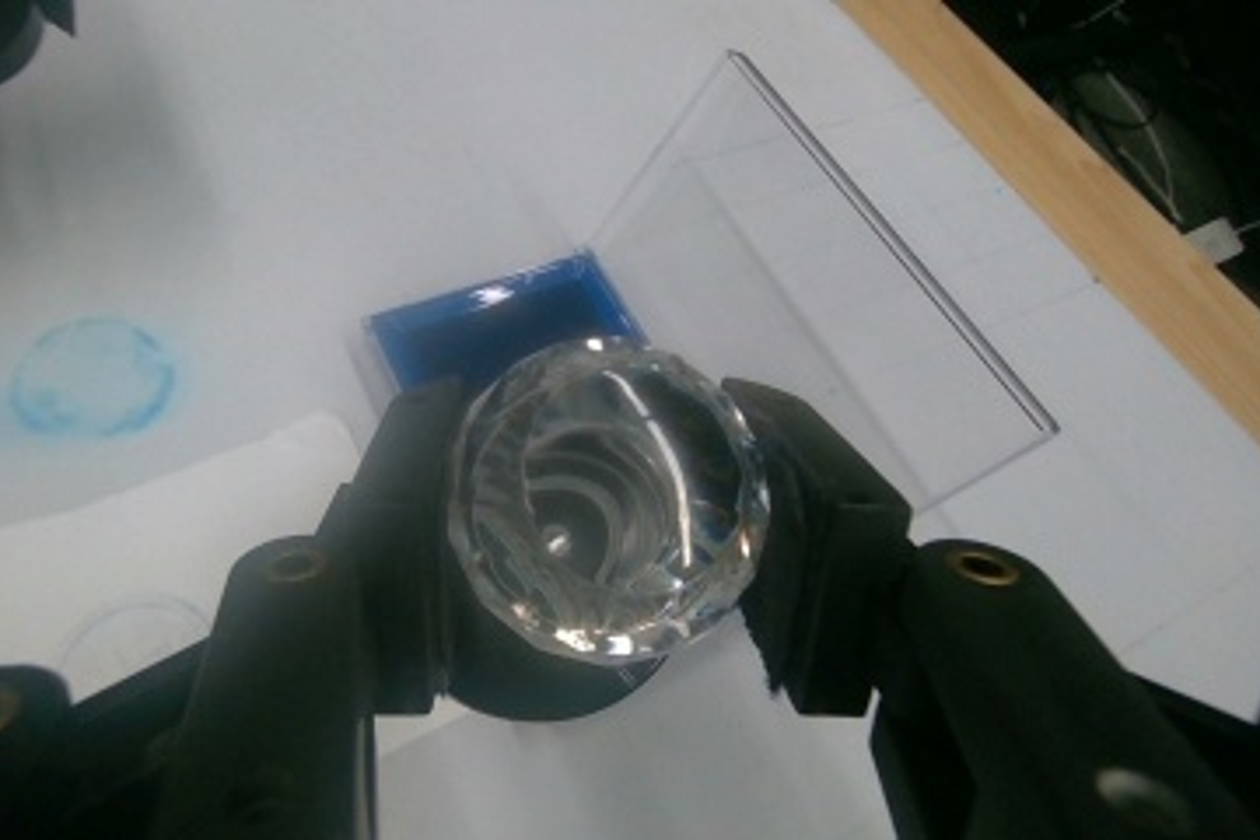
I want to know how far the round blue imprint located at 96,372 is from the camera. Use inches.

9.6in

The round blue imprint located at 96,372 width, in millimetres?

48mm

